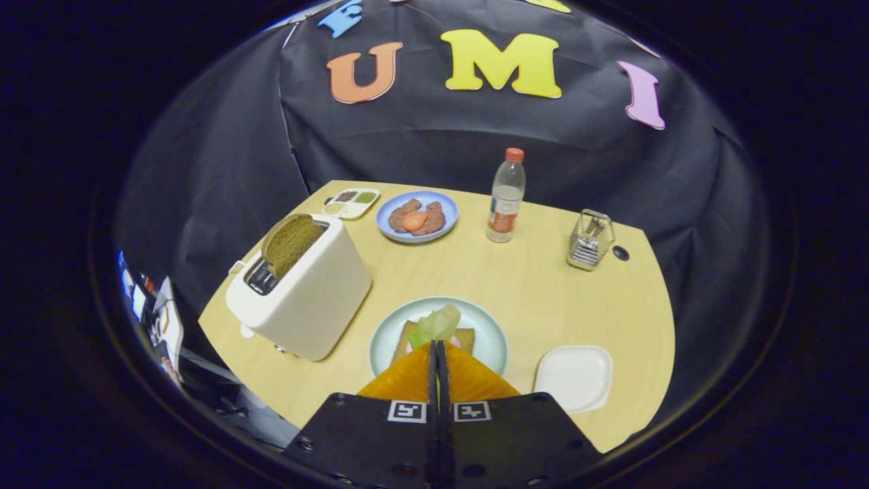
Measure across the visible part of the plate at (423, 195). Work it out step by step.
Real size ~ 20.2 cm
Edge pixels: (376, 216), (457, 216)
Apparent size = 457 - 376 = 81 px
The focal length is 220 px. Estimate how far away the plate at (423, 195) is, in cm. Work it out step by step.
Distance = focal length * real size / apparent size = 220 * 20.2 / 81 = 54.9 cm
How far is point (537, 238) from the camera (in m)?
0.488
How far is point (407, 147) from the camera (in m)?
0.687
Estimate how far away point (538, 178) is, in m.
0.648
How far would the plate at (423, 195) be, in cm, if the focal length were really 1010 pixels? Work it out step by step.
Distance = focal length * real size / apparent size = 1010 * 20.2 / 81 = 251.9 cm
